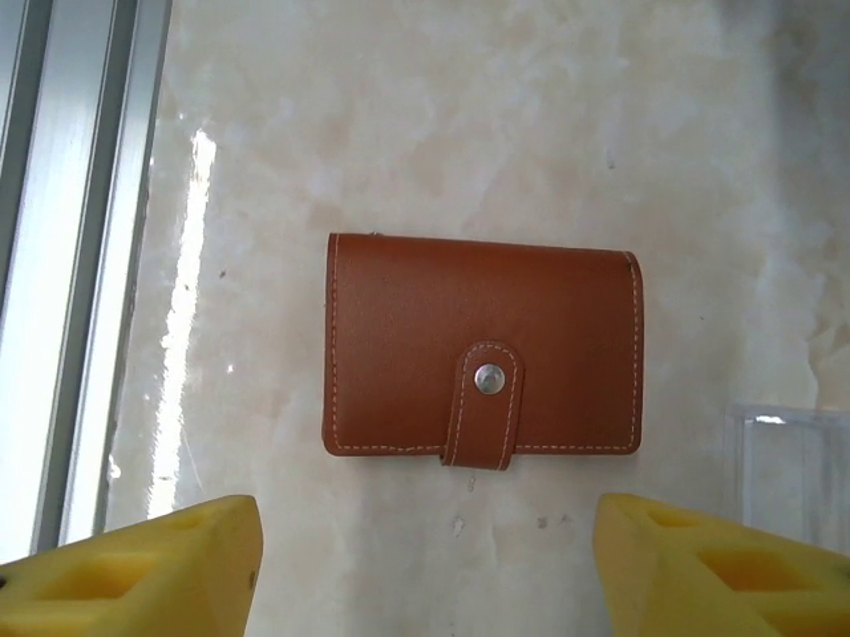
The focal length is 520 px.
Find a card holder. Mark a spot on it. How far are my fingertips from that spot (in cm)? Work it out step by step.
Where the fingertips would meet: pixel (428, 521), depth ≈ 9.3 cm
Card holder: pixel (400, 332), depth ≈ 16.8 cm
Ahead = object depth − fingertip depth = 16.8 − 9.3 = 7.5 cm
Right of the fingertips ≈ -0.9 cm
Down from the fingertips ≈ -3.3 cm
Total distance = √(ahead² + right² + down²) = √(7.5² + (-0.9)² + (-3.3)²) = 8.2 cm
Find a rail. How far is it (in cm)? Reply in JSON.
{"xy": [80, 266], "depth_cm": 18.1}
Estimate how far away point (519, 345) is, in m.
0.171
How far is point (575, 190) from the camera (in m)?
0.207
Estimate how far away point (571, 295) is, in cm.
17.5
